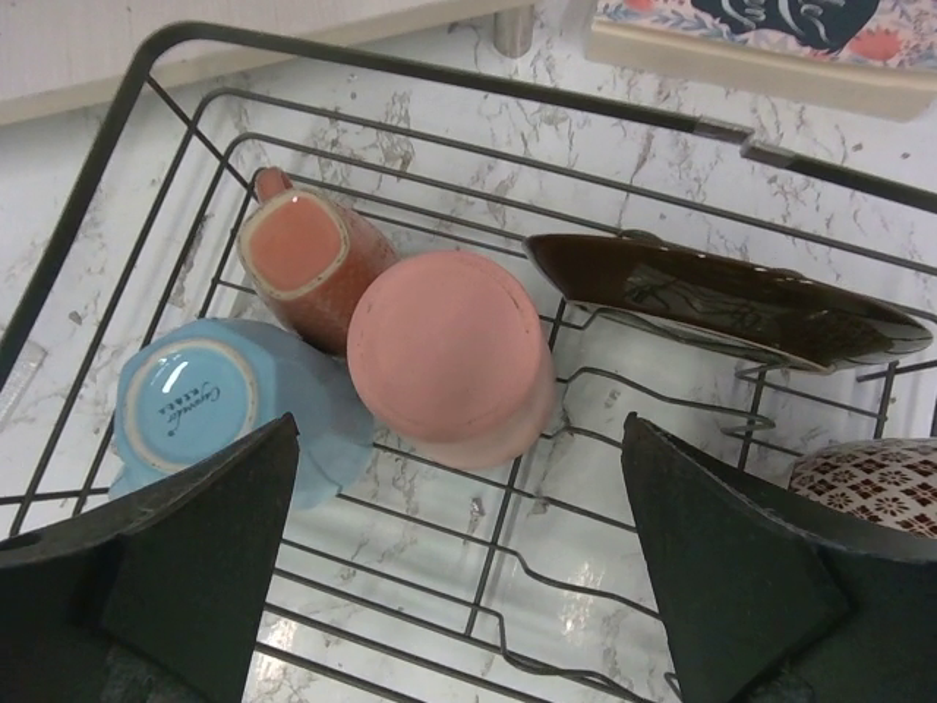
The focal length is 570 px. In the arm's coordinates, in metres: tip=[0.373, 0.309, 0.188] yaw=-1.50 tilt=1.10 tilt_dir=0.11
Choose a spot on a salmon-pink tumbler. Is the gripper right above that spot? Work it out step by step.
Salmon-pink tumbler: at (447, 353)
Where the gripper would land: (464, 439)
Offset right in the image ≈ -0.005 m
Offset up in the image ≈ 0.025 m
Image right, in the arm's axes = (cos(yaw), sin(yaw)) = (cos(-1.50), sin(-1.50)) = (0.071, -0.997)
Image up, in the arm's axes = (-sin(yaw), cos(yaw)) = (0.997, 0.071)
Move = offset right · image right + offset up · image up = -0.005 · (0.071, -0.997) + 0.025 · (0.997, 0.071) = (0.025, 0.007) m
Target = tip + move = (0.373, 0.309) + (0.025, 0.007) = (0.398, 0.316) m
Length of the move = √(0.025² + 0.007²) = 0.026 m
Lined up (within 0.02 m)? 0.026 ≥ 0.02, so no
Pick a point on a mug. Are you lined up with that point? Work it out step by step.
Mug: at (221, 403)
Where the gripper would land: (464, 439)
Offset right in the image ≈ -0.084 m
Offset up in the image ≈ 0.014 m
Image right, in the arm's axes = (cos(yaw), sin(yaw)) = (cos(-1.50), sin(-1.50)) = (0.071, -0.997)
Image up, in the arm's axes = (-sin(yaw), cos(yaw)) = (0.997, 0.071)
Move = offset right · image right + offset up · image up = -0.084 · (0.071, -0.997) + 0.014 · (0.997, 0.071) = (0.008, 0.085) m
Target = tip + move = (0.373, 0.309) + (0.008, 0.085) = (0.381, 0.394) m
Length of the move = √(0.008² + 0.085²) = 0.085 m
Lined up (within 0.02 m)? 0.085 ≥ 0.02, so no
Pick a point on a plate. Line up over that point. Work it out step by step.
Plate: at (725, 300)
Where the gripper would land: (464, 439)
Offset right in the image ≈ 0.088 m
Offset up in the image ≈ 0.047 m
Image right, in the arm's axes = (cos(yaw), sin(yaw)) = (cos(-1.50), sin(-1.50)) = (0.071, -0.997)
Image up, in the arm's axes = (-sin(yaw), cos(yaw)) = (0.997, 0.071)
Move = offset right · image right + offset up · image up = 0.088 · (0.071, -0.997) + 0.047 · (0.997, 0.071) = (0.053, -0.084) m
Target = tip + move = (0.373, 0.309) + (0.053, -0.084) = (0.426, 0.225) m
Length of the move = √(0.053² + (-0.084)²) = 0.099 m
Lined up before moving (within 0.02 m)? 0.099 ≥ 0.02, so no
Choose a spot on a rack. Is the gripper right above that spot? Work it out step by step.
Rack: at (444, 73)
Where the gripper would land: (464, 439)
Offset right in the image ≈ -0.010 m
Offset up in the image ≈ 0.152 m
Image right, in the arm's axes = (cos(yaw), sin(yaw)) = (cos(-1.50), sin(-1.50)) = (0.071, -0.997)
Image up, in the arm's axes = (-sin(yaw), cos(yaw)) = (0.997, 0.071)
Move = offset right · image right + offset up · image up = -0.010 · (0.071, -0.997) + 0.152 · (0.997, 0.071) = (0.151, 0.021) m
Target = tip + move = (0.373, 0.309) + (0.151, 0.021) = (0.524, 0.330) m
Length of the move = √(0.151² + 0.021²) = 0.152 m
Lined up (within 0.02 m)? 0.152 ≥ 0.02, so no
